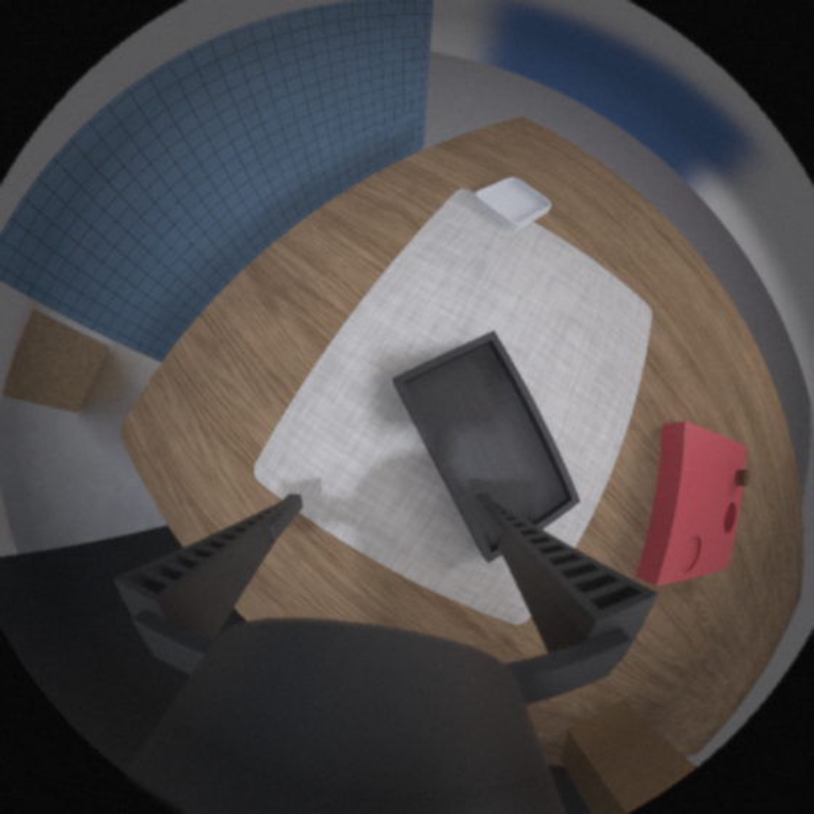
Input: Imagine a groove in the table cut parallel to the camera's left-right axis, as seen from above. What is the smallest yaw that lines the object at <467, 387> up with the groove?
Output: 63 deg.
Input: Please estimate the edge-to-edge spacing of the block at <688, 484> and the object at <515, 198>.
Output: 0.24 metres.
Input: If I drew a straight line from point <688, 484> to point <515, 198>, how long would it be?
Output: 0.34 metres.
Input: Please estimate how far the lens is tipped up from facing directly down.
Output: 10 deg.
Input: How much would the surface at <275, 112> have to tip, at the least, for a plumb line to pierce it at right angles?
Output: 90 deg.
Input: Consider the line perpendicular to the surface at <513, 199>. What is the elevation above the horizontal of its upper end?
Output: 90 deg.
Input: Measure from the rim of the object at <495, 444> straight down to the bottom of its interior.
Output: 0.01 metres.
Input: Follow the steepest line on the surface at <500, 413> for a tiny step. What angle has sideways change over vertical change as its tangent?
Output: 90 deg.
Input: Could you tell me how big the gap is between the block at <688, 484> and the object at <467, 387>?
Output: 0.11 metres.
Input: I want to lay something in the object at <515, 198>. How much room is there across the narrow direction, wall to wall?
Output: 0.06 metres.
